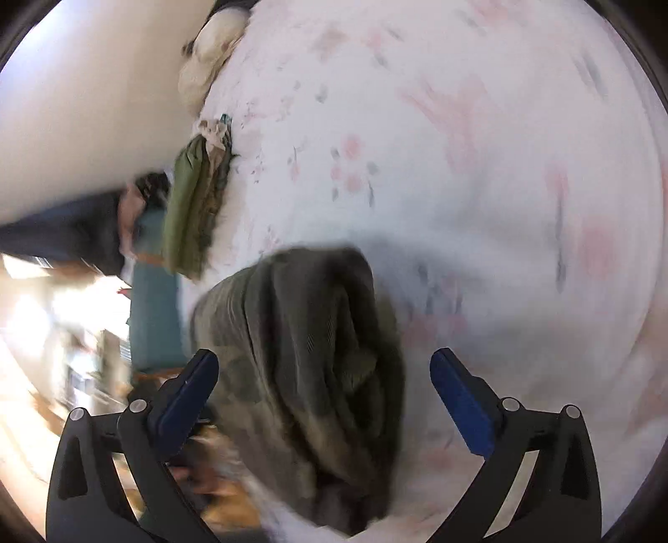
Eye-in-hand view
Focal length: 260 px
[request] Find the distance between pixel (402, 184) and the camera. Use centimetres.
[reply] Roughly 13.9 cm
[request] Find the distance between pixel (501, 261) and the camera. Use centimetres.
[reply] Roughly 9.6 cm
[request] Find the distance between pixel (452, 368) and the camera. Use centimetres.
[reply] Roughly 8.2 cm
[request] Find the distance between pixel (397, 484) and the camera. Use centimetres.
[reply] Roughly 12.6 cm
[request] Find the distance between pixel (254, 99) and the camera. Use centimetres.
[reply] Roughly 32.8 cm
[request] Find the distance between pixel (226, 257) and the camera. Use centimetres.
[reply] Roughly 39.2 cm
